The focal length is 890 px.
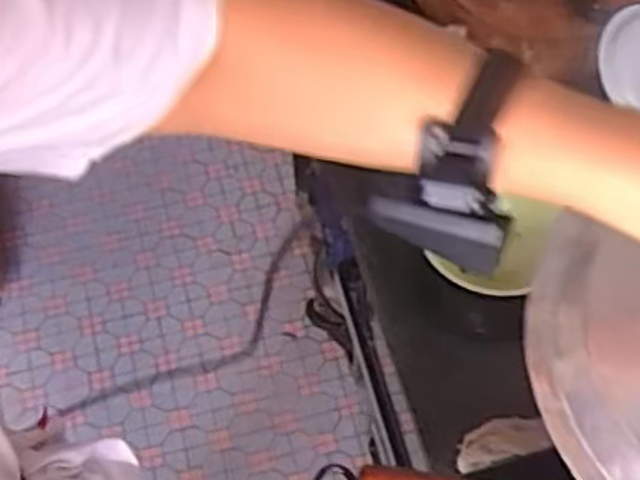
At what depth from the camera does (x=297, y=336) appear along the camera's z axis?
5.445 ft

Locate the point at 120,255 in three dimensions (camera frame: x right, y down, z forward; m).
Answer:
(-0.380, 0.036, 1.794)

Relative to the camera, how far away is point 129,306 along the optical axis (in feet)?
5.665

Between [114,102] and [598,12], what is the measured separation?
2.374ft

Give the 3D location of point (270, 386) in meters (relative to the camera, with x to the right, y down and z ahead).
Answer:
(-0.088, 0.269, 1.614)

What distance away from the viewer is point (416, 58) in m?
0.397

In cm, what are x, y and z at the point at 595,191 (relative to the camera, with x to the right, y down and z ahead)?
(12.5, -2.2, 39.7)

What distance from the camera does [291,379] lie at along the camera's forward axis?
1.620 metres

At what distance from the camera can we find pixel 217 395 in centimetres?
161.1

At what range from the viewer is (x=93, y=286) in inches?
69.26

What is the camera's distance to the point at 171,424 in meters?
1.585

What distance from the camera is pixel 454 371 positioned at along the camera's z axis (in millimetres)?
848

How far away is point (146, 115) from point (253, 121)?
0.161ft
